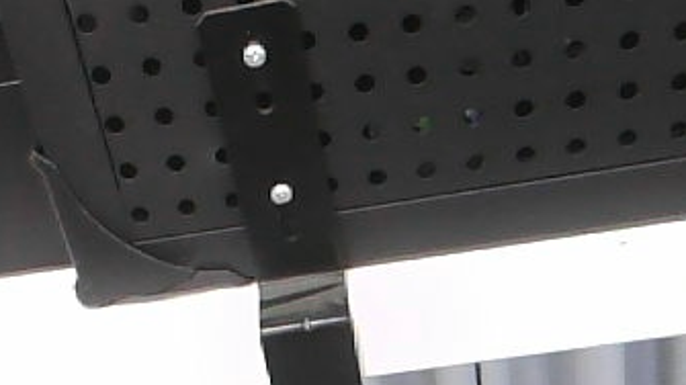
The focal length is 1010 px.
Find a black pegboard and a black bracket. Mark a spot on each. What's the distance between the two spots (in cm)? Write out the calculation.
Black pegboard: at (515, 25), depth ≈ 30.7 cm
Black bracket: at (254, 56), depth ≈ 31.0 cm
Offset in the image plane ≈ 7.9 cm
Depth offset = 31.0 − 30.7 = 0.3 cm
Distance = √(offset in the image plane² + depth offset²) = √(7.9² + 0.3²) = 7.9 cm
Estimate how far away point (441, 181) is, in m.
0.34
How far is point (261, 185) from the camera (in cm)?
33.4
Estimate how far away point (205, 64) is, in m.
0.31
